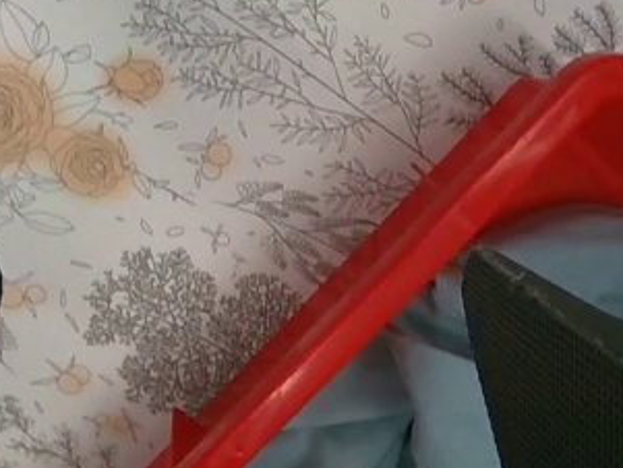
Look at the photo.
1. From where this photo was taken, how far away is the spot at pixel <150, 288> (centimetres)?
34.4
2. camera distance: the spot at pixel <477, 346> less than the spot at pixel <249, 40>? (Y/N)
Y
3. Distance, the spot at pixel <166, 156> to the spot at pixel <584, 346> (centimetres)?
24.6
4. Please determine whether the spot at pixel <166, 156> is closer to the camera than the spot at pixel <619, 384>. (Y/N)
N
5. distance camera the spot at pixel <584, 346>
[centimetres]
10.2
